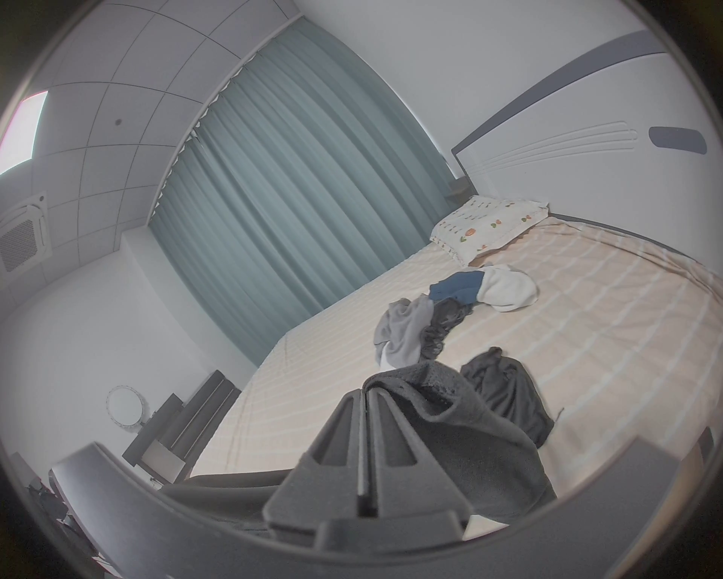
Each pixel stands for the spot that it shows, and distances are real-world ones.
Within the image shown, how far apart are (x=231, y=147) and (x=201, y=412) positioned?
9.602 feet

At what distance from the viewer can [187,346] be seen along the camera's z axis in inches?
80.65

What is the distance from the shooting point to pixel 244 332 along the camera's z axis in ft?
7.79

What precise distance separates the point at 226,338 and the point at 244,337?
1.218 ft

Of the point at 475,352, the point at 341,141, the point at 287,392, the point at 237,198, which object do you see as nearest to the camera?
the point at 475,352

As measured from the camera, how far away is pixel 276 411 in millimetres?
719

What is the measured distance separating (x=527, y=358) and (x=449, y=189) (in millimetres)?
1553

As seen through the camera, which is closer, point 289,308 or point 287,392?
point 287,392

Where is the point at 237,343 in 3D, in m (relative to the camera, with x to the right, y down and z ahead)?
(-1.783, 0.770, 2.490)

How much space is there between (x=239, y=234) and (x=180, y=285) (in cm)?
142.9

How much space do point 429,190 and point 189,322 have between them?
10.497ft

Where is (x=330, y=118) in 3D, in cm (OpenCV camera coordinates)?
(-24.5, -141.2, 127.6)

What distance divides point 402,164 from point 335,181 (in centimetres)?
56.9

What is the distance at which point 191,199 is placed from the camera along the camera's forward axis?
1699 millimetres

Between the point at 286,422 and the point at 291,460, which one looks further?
the point at 286,422

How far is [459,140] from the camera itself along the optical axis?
89.2 centimetres

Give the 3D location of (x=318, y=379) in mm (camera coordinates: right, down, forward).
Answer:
(-175, 369, 760)

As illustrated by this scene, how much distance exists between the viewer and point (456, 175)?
130.4cm

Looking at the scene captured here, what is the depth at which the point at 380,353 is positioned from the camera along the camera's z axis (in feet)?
1.97

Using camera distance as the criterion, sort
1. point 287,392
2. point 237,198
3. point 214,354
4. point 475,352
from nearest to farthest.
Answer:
point 475,352
point 287,392
point 237,198
point 214,354

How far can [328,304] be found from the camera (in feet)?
6.51

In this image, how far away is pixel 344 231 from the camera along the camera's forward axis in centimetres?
165.7

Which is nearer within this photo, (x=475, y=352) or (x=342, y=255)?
(x=475, y=352)
